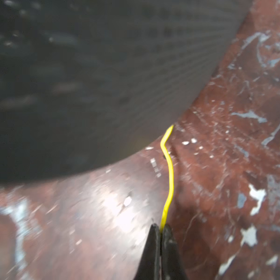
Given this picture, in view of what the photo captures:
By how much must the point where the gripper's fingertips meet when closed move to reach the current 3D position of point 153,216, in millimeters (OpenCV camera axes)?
(0, 0, 18)

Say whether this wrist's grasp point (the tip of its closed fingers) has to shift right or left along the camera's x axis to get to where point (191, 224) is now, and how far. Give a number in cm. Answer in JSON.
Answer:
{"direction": "right", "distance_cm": 2.5}

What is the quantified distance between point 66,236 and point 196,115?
13.4 centimetres

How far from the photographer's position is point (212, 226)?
98 millimetres

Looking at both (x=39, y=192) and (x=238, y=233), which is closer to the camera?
(x=238, y=233)

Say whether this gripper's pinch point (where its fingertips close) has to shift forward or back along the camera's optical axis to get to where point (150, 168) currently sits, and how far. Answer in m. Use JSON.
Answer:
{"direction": "forward", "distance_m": 0.024}

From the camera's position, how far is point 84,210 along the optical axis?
0.13m

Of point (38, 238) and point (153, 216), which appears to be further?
point (38, 238)

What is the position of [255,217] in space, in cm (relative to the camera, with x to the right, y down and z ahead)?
(7.3, 4.5, 9.1)

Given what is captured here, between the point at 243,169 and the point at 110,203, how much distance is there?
9.9 centimetres

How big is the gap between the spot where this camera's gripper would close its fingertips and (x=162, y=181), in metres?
0.03

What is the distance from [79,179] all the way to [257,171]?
5.21 inches

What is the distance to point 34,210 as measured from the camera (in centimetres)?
14.5

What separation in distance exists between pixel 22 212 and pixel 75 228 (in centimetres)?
5.4

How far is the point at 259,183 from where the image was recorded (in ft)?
0.30

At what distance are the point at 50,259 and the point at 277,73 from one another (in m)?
0.21

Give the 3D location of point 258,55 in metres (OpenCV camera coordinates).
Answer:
(0.085, -0.057, 0.104)

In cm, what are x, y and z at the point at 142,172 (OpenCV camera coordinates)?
(0.2, 2.3, 11.9)

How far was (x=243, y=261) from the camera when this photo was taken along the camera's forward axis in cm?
9.0

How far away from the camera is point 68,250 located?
0.13m

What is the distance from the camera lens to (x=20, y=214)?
14.9cm

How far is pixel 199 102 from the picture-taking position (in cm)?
11.3

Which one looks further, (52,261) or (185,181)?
(52,261)

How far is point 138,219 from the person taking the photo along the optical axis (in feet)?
0.38

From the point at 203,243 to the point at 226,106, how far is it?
0.289 ft
